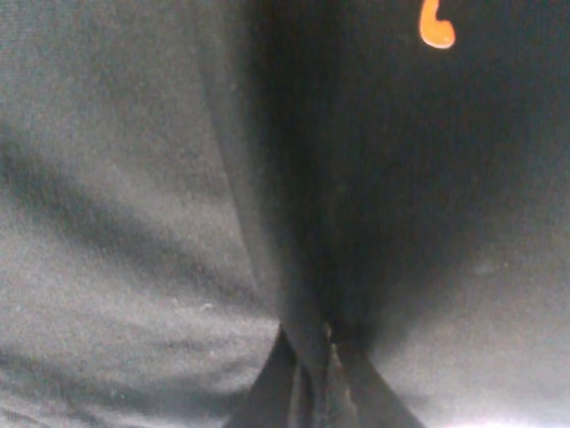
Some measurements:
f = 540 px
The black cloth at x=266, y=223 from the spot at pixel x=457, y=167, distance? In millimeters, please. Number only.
40
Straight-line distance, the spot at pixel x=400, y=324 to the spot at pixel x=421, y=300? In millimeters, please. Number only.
8
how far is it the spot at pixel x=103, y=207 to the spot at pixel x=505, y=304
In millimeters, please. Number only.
88
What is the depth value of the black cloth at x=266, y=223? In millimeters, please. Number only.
114
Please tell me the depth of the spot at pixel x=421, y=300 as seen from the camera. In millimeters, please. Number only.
117
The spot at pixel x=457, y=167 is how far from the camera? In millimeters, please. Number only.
105
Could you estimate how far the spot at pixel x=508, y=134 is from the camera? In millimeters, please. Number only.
103
